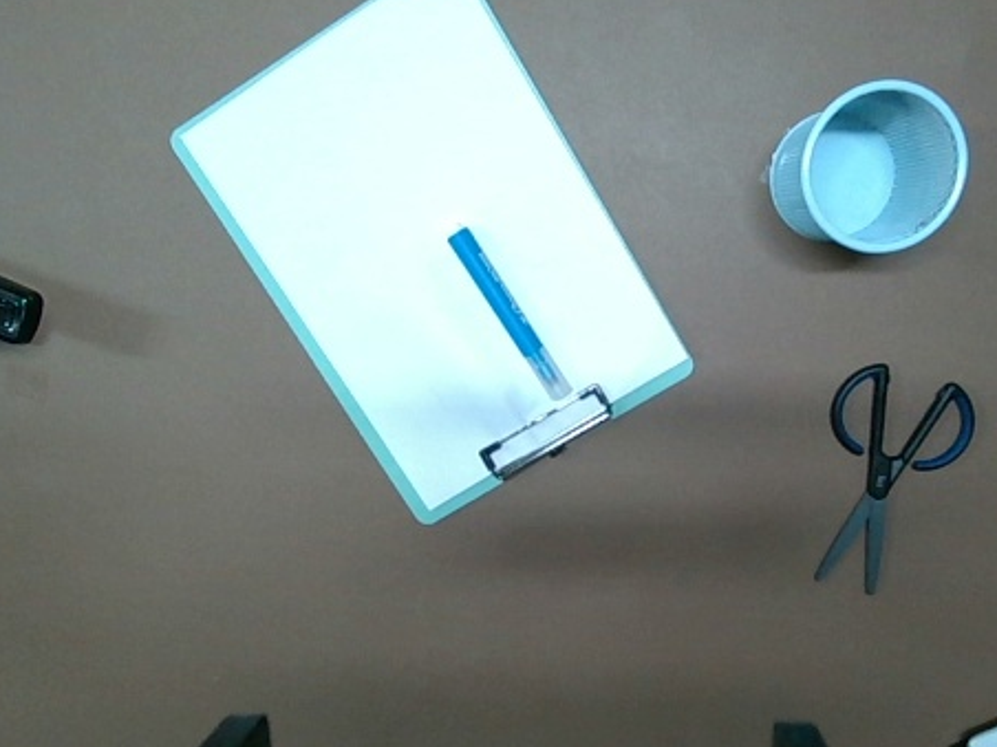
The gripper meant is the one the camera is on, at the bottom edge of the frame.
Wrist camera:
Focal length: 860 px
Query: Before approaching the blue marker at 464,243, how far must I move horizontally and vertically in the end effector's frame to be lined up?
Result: left 63 mm; up 136 mm
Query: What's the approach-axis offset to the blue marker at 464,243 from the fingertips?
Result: 404 mm
